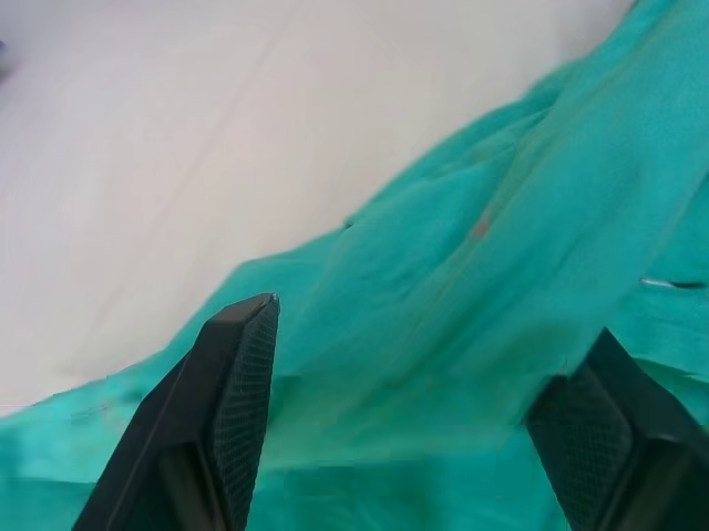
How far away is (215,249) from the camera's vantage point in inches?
9.74

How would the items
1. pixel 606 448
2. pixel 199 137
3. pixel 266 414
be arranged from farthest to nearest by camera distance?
pixel 199 137 → pixel 266 414 → pixel 606 448

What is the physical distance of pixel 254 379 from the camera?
81mm

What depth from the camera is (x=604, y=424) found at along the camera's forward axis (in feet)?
0.21

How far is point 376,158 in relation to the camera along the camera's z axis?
0.903 feet

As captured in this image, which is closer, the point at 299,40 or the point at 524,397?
the point at 524,397

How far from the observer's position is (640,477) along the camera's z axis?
6.1 centimetres

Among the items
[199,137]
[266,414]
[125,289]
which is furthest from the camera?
[199,137]

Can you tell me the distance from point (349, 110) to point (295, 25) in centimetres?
13.2

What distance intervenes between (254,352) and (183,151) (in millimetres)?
256

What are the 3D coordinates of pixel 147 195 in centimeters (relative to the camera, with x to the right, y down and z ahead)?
(-13.3, -4.6, 27.6)

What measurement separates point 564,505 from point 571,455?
10 millimetres

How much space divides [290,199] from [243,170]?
0.144 feet

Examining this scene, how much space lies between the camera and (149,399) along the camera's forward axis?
0.218 ft

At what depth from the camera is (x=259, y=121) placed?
1.011 feet

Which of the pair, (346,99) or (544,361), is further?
(346,99)

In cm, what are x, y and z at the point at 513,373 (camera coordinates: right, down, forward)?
(2.6, 1.8, 7.1)

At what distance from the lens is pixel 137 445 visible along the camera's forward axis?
0.06m

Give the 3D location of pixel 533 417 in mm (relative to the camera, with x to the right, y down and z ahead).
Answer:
(30, 26, 74)

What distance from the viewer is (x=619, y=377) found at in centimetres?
6.6

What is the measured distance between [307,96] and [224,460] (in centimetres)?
29.8

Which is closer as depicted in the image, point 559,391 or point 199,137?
point 559,391

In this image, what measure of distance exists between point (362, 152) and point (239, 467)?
235mm
